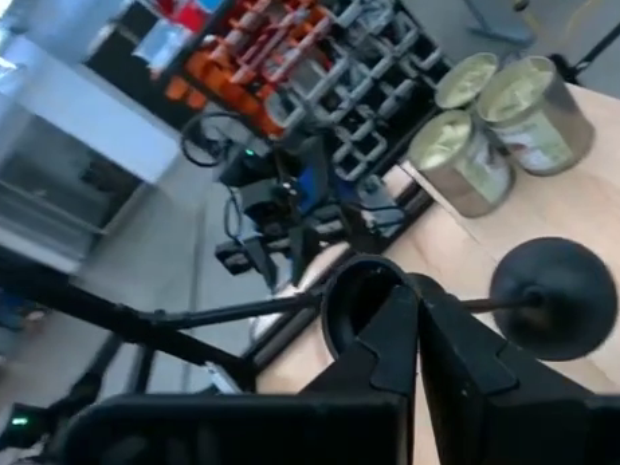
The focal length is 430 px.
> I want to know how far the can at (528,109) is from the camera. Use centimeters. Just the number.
38.0
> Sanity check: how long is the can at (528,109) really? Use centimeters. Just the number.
11.3
